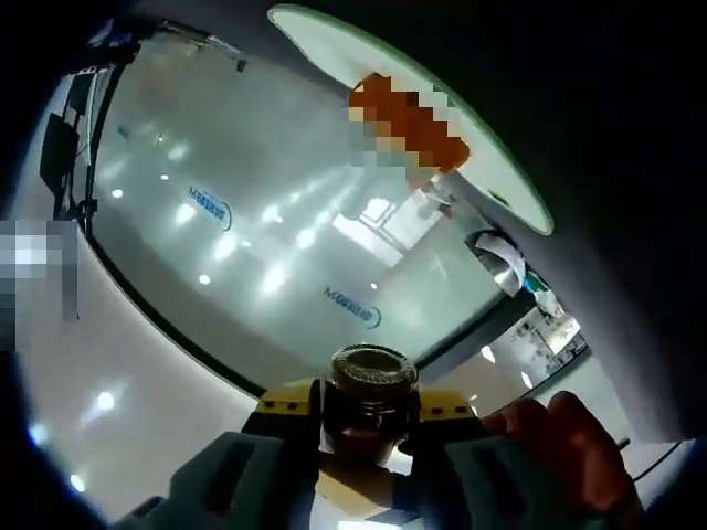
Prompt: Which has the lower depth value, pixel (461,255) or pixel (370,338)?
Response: pixel (461,255)

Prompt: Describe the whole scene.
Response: A fisheye view shows a gripper with yellow and black parts around a round-topped object. Beyond it is a large, glossy grey surface with blue logos and bright light reflections. The edges of the view are dark.

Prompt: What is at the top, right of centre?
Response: It is a pale, rounded, plate-like object with a green rim, partly covered by an orange pixelated patch.

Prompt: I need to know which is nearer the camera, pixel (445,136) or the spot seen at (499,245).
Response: pixel (445,136)

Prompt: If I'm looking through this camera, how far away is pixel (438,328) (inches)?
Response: 34.5 inches

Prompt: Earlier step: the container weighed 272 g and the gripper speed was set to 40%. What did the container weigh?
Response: 272 g

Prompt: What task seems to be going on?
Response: A gripper seems to be holding or moving a small round-topped object.

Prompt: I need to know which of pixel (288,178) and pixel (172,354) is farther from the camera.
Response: pixel (172,354)

